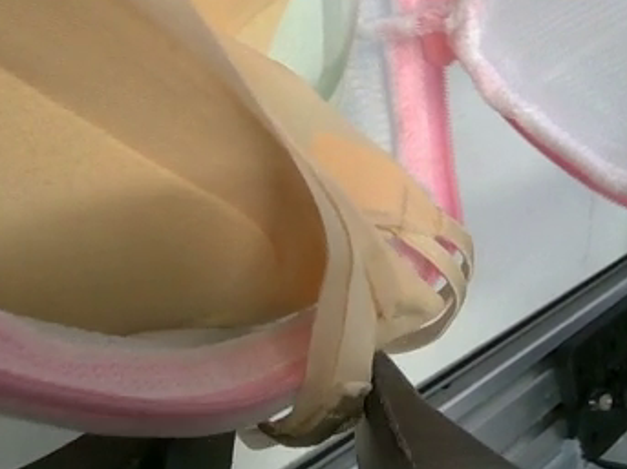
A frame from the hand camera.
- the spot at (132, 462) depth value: 83 mm
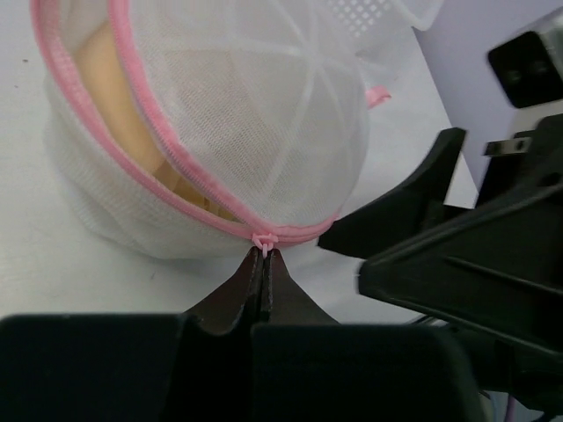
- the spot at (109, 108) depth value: 123 mm
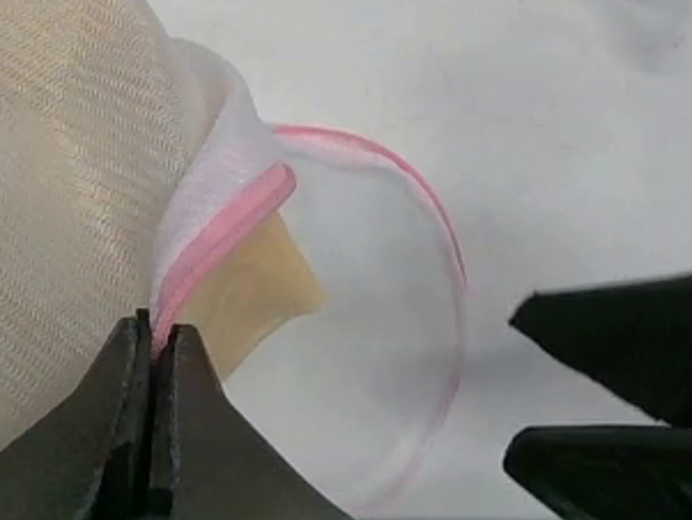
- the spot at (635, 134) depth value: 595 mm
